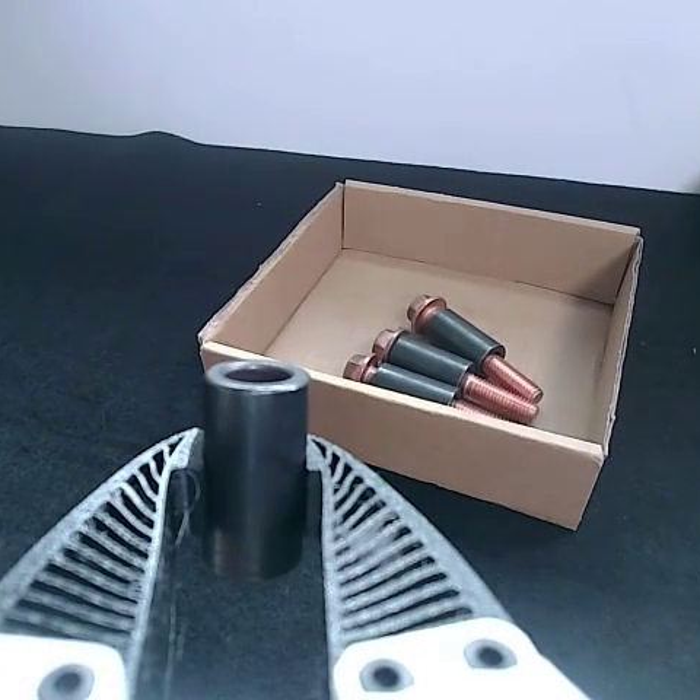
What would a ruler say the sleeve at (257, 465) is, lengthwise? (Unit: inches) 1.5 inches
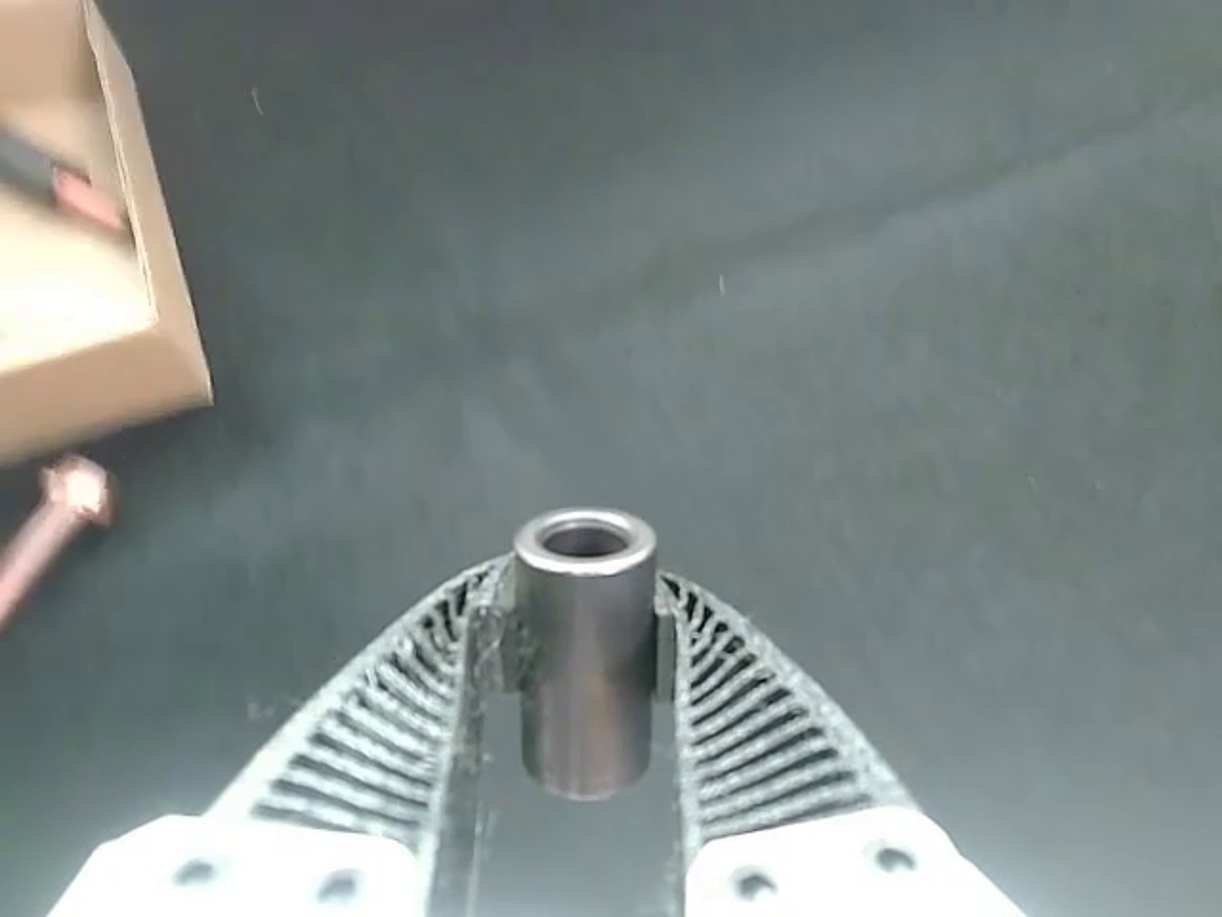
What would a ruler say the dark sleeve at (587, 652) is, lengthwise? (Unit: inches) 1.6 inches
